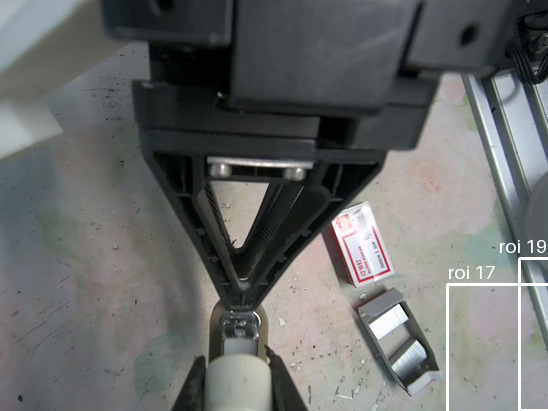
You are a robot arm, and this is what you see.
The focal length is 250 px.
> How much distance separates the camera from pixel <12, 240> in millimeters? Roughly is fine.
163 millimeters
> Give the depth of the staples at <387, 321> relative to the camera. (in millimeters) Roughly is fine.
191 millimeters
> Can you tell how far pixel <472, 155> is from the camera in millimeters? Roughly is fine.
224 millimeters
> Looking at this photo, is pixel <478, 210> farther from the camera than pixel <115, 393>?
yes
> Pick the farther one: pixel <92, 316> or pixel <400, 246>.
pixel <400, 246>
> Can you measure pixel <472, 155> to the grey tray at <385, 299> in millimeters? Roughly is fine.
128 millimeters
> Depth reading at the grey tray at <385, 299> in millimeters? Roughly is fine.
187 millimeters
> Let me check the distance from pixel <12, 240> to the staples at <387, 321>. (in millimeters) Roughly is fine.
287 millimeters
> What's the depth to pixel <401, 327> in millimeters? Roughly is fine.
198 millimeters
